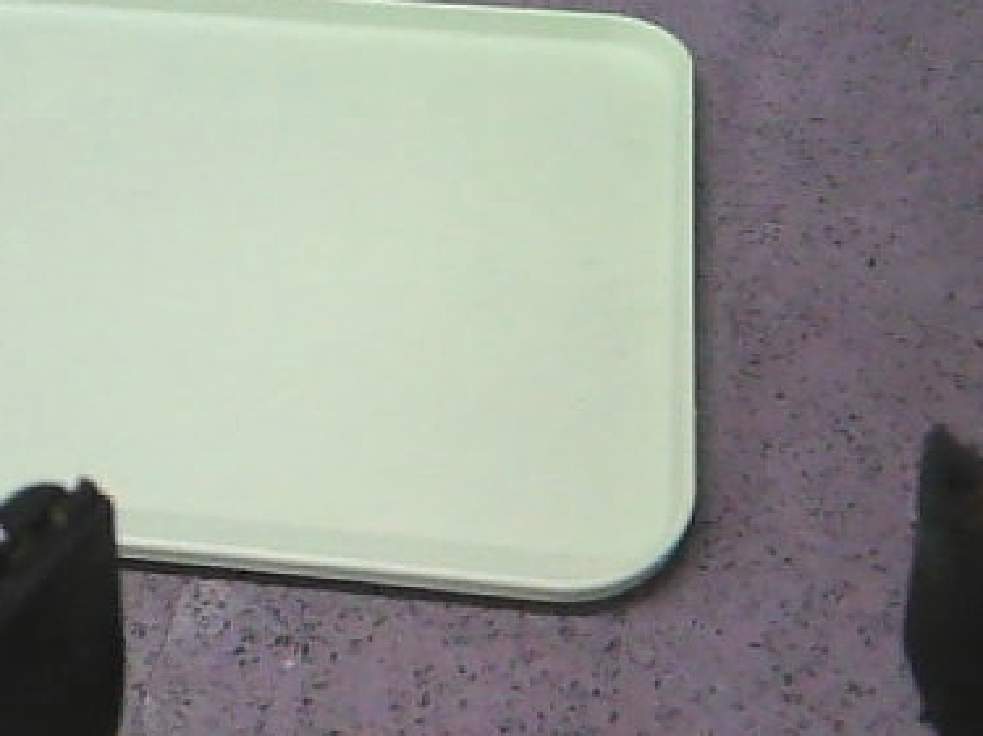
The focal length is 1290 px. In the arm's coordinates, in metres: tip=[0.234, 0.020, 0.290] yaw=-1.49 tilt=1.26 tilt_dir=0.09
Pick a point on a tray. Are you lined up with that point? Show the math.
Tray: at (310, 271)
Going straight down, the gripper lands: below the image
Offset right in the image ~ -0.065 m
Offset up in the image ~ 0.239 m
Image right, in the arm's axes = (cos(yaw), sin(yaw)) = (cos(-1.49), sin(-1.49)) = (0.081, -0.997)
Image up, in the arm's axes = (-sin(yaw), cos(yaw)) = (0.997, 0.081)
Move = offset right * image right + offset up * image up = -0.065 * (0.081, -0.997) + 0.239 * (0.997, 0.081) = (0.233, 0.084) m
New position = tip + move = (0.234, 0.020) + (0.233, 0.084) = (0.467, 0.104) m
Length of the move = sqrt(0.233**2 + 0.084**2) = 0.248 m
Lined up (within 0.02 m)? 0.248 >= 0.02, so no
